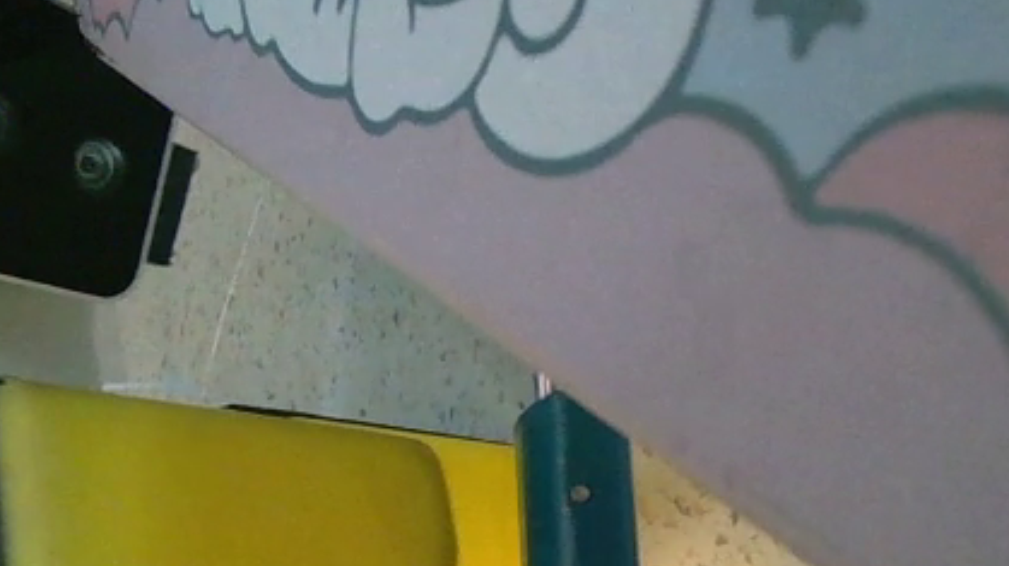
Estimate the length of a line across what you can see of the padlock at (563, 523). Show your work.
Real span ≈ 1.1 cm
Endpoints: (525, 526), (633, 518)
Apparent span = √((633 − 525)² + (526 − 518)²) = 108 px
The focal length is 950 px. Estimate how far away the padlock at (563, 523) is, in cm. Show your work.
Depth = focal length × real span ÷ apparent span = 950 × 1.1 ÷ 108 = 9.7 cm
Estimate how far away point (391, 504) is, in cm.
8.6
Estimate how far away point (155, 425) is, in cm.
7.8
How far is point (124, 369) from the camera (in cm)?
41.1
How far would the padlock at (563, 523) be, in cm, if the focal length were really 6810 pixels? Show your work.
Depth = focal length × real span ÷ apparent span = 6810 × 1.1 ÷ 108 = 69.4 cm
